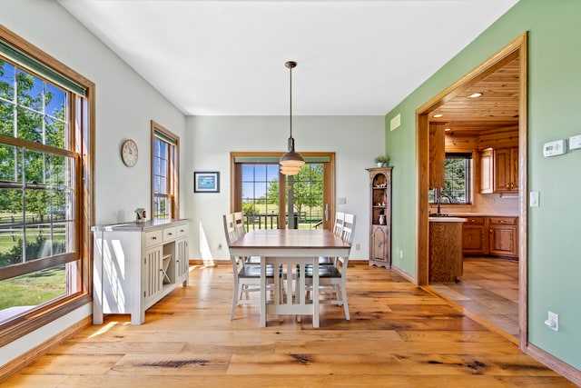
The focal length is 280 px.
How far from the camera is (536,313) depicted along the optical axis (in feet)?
6.62

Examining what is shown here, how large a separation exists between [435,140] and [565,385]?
310cm

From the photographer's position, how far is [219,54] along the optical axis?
114 inches

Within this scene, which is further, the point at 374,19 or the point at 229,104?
the point at 229,104

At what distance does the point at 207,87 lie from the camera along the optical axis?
3.78 meters

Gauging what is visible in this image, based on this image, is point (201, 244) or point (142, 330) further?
point (201, 244)

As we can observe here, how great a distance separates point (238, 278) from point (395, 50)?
277 cm

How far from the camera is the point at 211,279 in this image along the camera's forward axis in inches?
161

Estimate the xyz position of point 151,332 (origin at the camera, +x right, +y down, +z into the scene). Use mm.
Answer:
(-1222, 1210, 2463)

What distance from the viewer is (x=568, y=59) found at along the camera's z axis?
1779 millimetres

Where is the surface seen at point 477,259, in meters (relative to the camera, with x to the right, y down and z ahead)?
(3.62, 1.27, 5.45)

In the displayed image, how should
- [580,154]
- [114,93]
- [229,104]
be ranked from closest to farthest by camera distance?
1. [580,154]
2. [114,93]
3. [229,104]

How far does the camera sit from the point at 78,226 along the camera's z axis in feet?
8.29

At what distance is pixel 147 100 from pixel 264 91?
1.54 meters

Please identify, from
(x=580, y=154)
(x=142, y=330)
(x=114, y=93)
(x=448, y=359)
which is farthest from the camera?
(x=114, y=93)

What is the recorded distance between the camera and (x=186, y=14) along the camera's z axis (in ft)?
7.55

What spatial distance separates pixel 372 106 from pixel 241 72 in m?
2.33

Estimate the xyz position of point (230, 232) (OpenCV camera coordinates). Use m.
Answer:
(-0.64, 0.40, 2.98)

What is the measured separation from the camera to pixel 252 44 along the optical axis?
272 cm

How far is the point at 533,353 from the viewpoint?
2.04 meters

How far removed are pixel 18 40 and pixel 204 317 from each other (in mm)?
2605

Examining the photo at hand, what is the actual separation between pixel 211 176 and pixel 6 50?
326 cm

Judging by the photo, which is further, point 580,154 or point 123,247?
point 123,247
